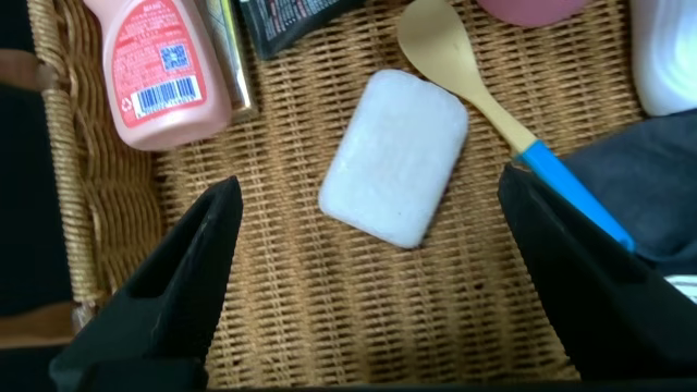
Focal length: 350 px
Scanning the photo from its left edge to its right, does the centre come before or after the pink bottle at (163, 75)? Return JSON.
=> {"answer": "after"}
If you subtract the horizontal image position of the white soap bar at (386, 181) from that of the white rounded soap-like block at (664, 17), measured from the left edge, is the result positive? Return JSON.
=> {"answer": "yes"}
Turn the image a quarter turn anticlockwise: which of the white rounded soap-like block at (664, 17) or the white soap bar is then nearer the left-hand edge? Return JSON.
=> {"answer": "the white rounded soap-like block"}
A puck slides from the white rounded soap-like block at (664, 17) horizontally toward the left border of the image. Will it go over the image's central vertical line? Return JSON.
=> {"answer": "yes"}
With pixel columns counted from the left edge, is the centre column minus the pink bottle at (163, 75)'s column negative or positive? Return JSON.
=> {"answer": "positive"}
